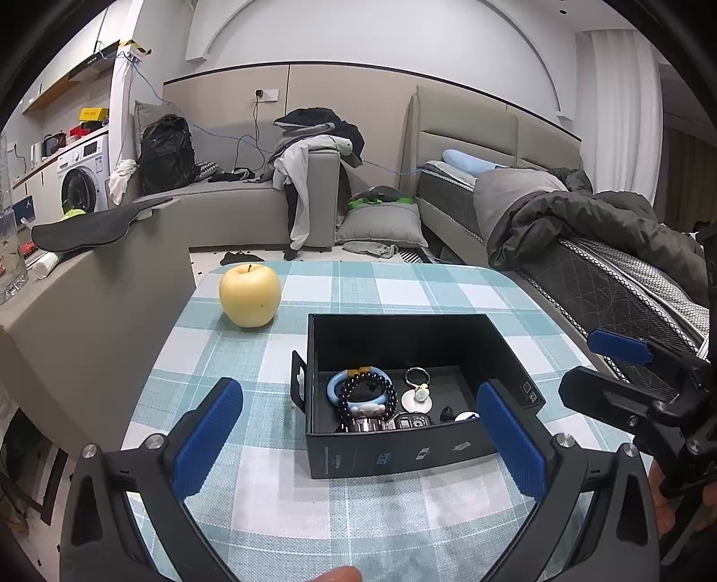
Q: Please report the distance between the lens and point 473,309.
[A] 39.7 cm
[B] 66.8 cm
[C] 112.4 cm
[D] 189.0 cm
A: A
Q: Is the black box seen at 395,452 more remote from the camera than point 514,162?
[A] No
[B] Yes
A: A
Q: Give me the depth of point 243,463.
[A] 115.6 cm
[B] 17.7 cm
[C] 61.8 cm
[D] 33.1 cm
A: B
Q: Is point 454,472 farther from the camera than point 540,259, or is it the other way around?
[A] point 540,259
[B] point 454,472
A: A
